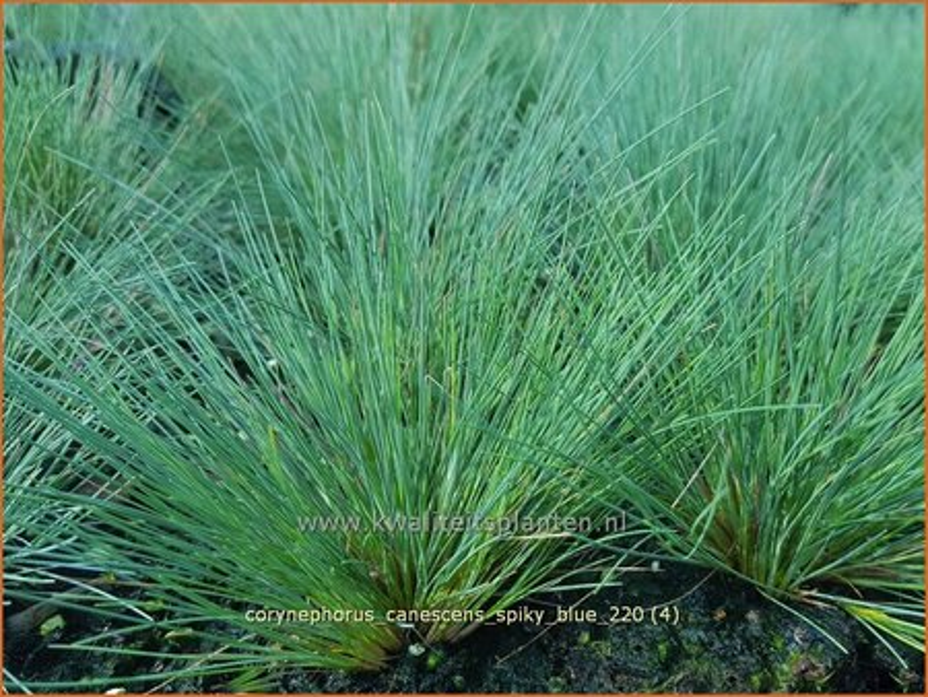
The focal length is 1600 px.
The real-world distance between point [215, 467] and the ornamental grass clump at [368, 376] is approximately 0.06m.
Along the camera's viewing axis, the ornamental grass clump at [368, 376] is 0.52m out.
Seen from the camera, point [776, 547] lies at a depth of 0.53m.
